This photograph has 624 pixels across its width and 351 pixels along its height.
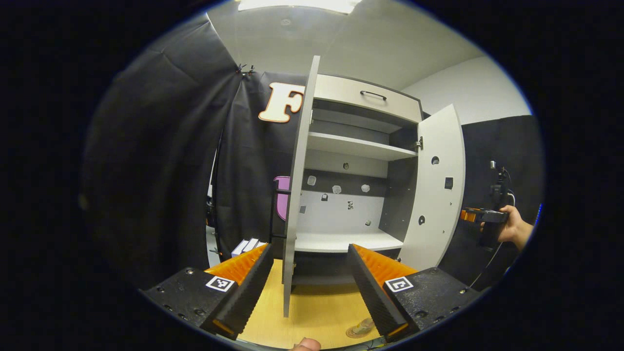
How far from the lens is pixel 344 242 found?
0.583 m

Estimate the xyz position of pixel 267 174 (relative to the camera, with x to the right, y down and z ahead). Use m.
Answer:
(-0.228, -0.025, 0.794)

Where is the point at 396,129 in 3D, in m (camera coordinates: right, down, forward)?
(0.438, -0.286, 0.681)

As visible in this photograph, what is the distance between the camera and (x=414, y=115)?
0.509 m

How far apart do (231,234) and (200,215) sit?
8.48 inches

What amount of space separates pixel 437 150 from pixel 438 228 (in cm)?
30.6

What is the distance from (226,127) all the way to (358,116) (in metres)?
0.666

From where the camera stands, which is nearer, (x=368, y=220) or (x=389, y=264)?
(x=389, y=264)

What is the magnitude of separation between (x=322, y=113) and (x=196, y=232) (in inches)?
36.00

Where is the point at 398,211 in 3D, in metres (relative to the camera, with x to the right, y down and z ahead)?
(0.406, 0.177, 0.632)

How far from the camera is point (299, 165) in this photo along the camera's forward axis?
0.771 ft

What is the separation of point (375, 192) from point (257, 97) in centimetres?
90.5

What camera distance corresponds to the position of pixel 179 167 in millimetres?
506

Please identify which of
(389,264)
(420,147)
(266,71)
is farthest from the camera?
(266,71)

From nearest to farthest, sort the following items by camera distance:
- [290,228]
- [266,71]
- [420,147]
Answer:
[290,228]
[420,147]
[266,71]

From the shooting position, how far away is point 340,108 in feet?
1.825

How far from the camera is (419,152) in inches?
20.21

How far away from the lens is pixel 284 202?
2.651ft

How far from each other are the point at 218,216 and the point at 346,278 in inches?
28.65

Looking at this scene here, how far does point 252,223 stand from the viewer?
0.792 metres

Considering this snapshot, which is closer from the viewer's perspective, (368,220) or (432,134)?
(432,134)

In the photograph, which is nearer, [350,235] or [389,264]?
[389,264]

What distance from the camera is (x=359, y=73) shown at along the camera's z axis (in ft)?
5.609
